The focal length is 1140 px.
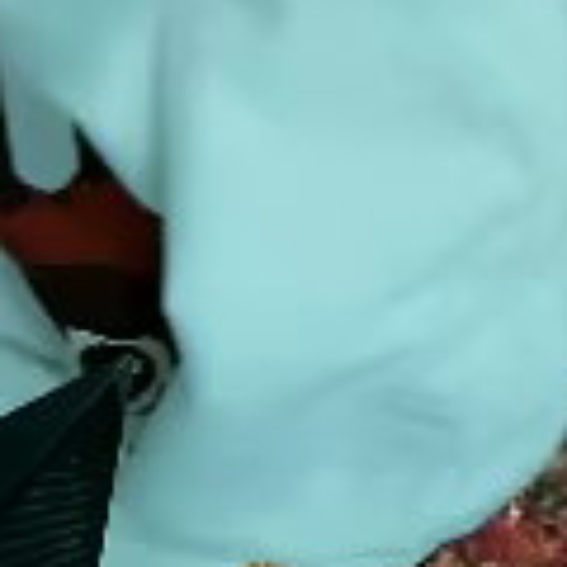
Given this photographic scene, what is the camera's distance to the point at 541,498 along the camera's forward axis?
0.35 m

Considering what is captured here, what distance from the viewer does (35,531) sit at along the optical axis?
0.10 meters

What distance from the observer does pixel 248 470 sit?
137mm

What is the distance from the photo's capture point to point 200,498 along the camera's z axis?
0.13m

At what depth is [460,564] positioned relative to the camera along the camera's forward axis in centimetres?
35.3

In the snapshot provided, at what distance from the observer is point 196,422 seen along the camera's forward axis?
13.2 cm

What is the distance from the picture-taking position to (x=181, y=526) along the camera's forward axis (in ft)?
0.41

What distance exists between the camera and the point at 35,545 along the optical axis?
0.10 meters
